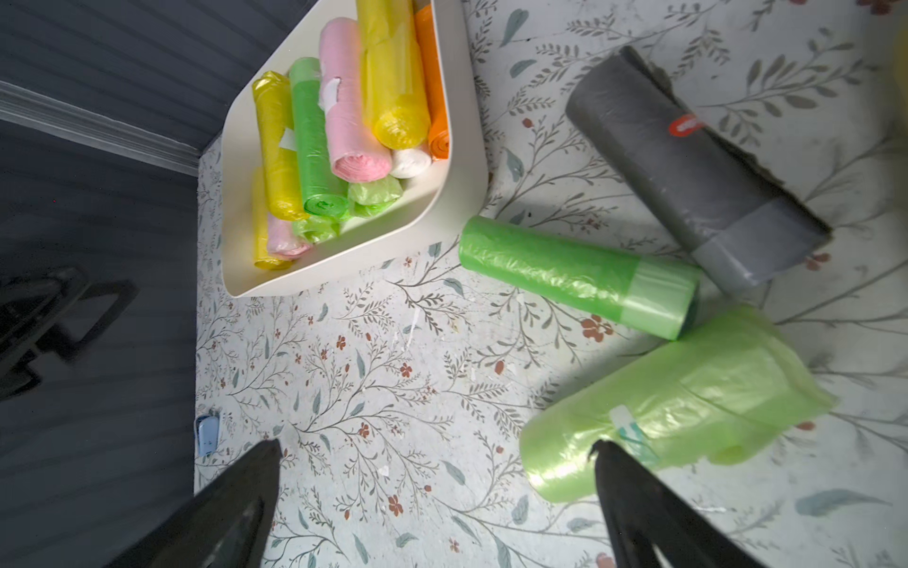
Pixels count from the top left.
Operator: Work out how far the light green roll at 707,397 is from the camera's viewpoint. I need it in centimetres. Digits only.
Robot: 15.1
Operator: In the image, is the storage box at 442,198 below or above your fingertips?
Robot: above
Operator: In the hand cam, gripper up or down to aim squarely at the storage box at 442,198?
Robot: up
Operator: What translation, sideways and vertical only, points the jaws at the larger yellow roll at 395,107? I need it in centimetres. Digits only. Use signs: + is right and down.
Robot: (-3.6, -8.8)
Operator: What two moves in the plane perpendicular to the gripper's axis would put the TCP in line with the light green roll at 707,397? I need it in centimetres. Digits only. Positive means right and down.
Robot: (12.6, 2.7)
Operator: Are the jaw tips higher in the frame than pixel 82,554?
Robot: yes
